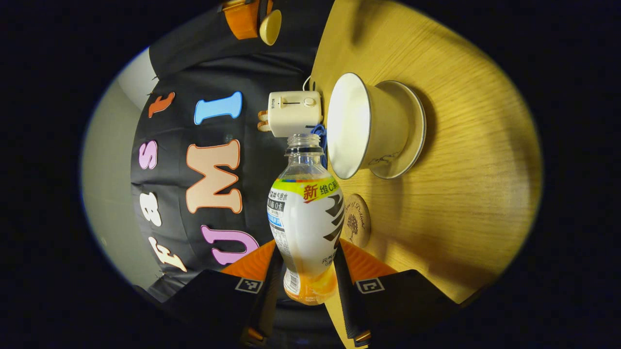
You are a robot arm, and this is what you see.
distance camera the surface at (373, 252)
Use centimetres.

16.8 centimetres

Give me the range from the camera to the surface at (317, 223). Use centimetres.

9.1 centimetres

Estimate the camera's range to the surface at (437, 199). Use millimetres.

80 millimetres

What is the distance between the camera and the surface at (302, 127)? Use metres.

0.447 metres

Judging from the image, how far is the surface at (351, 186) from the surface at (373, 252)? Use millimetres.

125 millimetres

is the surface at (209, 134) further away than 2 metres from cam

nope

